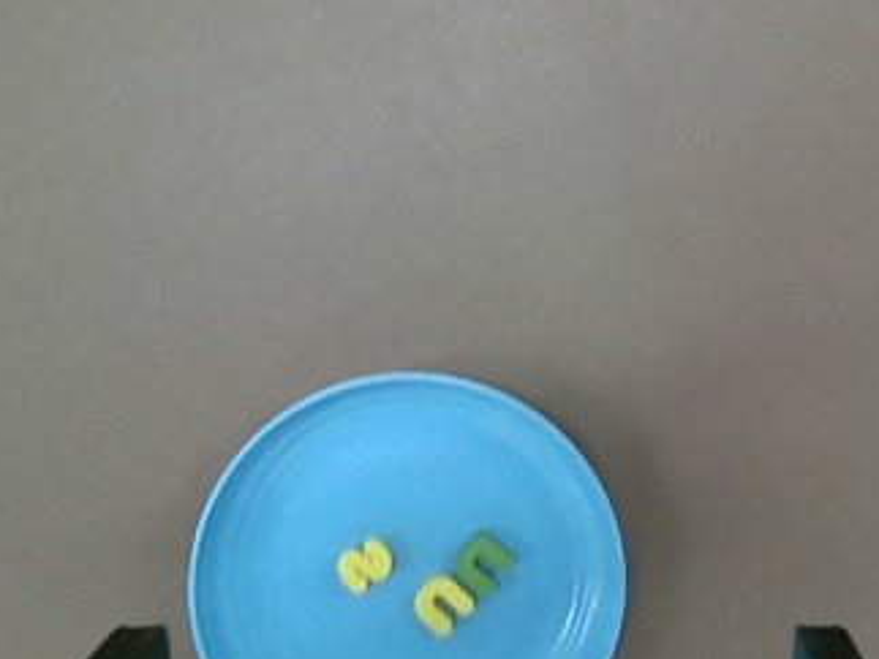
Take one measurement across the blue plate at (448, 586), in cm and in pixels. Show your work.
True span ≈ 19.7 cm
Opposite edges: (191, 586), (624, 586)
Span in the image = 624 − 191 = 433 px
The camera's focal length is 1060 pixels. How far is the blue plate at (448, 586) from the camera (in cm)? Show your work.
Depth = focal length × true span ÷ span in the image = 1060 × 19.7 ÷ 433 = 48.2 cm
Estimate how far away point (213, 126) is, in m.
0.487
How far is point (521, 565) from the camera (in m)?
0.498
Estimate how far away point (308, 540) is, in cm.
49.2
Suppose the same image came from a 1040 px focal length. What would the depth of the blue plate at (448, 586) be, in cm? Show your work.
Depth = focal length × true span ÷ span in the image = 1040 × 19.7 ÷ 433 = 47.3 cm
